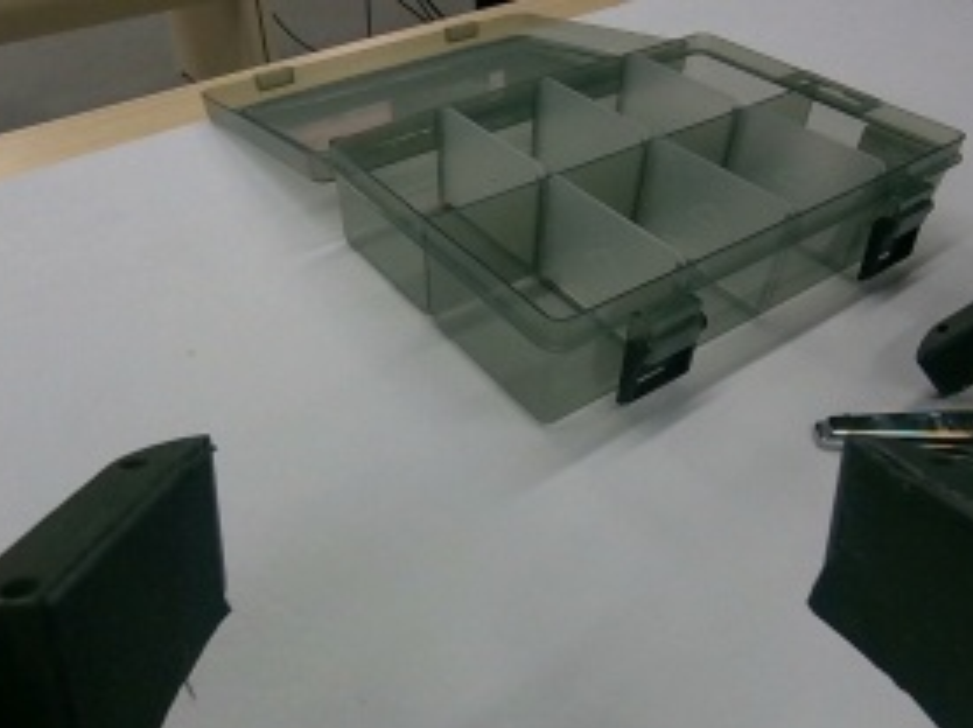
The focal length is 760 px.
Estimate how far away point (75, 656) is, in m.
0.067
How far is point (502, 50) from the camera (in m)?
0.429
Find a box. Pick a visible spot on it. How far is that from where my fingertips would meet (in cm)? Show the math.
Where the fingertips would meet: pixel (534, 464), depth ≈ 11.2 cm
Box: pixel (617, 236), depth ≈ 23.4 cm
Ahead = object depth - fingertip depth = 23.4 - 11.2 = 12.2 cm
Right of the fingertips ≈ 3.7 cm
Down from the fingertips ≈ -6.3 cm
Total distance = √(ahead² + right² + down²) = √(12.2² + 3.7² + (-6.3)²) = 14.2 cm
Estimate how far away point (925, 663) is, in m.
0.078
